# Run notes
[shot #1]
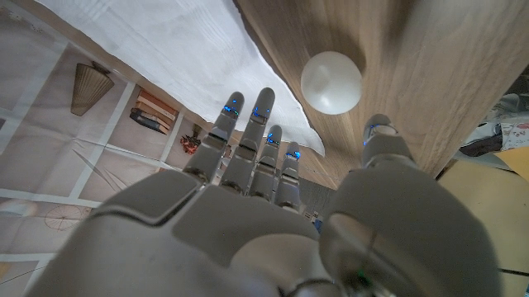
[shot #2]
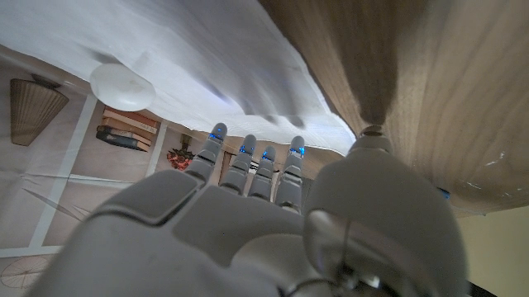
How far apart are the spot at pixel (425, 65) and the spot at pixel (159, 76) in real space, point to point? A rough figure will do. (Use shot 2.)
approx 8 inches
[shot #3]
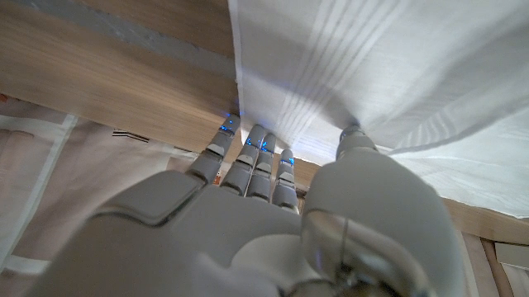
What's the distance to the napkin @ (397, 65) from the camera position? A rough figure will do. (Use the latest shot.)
4 inches or so.
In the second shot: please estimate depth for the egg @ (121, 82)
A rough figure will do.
Roughly 7 inches from the viewpoint.
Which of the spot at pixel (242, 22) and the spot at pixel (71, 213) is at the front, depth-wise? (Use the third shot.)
The spot at pixel (242, 22) is nearer the lens.
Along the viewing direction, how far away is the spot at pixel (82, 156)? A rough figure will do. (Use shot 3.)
13 inches.
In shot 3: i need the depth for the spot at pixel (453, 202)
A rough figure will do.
It's 10 inches away.
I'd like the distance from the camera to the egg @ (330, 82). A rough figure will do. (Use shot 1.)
Estimated at 5 inches.
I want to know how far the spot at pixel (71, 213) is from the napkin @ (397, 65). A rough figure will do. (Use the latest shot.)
Around 18 inches, point to point.
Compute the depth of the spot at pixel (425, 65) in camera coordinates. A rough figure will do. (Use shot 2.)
It's 3 inches away.
